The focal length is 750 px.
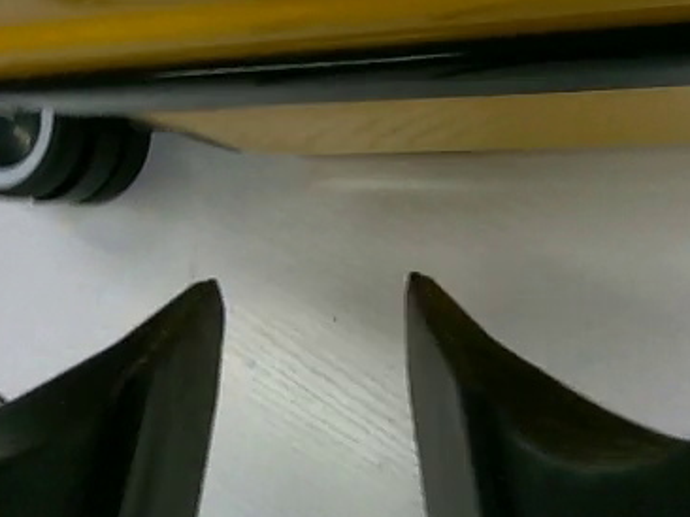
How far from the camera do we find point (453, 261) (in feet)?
0.79

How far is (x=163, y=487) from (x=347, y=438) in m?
0.15

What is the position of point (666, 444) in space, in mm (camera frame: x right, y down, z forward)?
(29, 17, 68)

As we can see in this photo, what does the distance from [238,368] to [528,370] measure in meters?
0.18

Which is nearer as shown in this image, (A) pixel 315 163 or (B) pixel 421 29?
(B) pixel 421 29

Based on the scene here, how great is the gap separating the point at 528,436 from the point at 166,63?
0.09m

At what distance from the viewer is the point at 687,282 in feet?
0.70

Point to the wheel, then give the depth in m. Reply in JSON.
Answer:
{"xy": [36, 144], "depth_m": 0.249}

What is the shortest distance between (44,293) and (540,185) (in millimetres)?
199

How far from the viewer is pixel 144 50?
0.406 feet

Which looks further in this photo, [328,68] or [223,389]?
[223,389]

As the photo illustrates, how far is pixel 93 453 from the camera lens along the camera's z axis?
3.00 inches

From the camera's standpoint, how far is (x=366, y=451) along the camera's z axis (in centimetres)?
24.6

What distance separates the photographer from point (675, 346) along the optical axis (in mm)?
214

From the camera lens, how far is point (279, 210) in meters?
0.27

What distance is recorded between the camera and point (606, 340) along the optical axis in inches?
8.71

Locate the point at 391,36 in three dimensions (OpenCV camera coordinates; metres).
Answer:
(0.007, -0.035, 0.114)
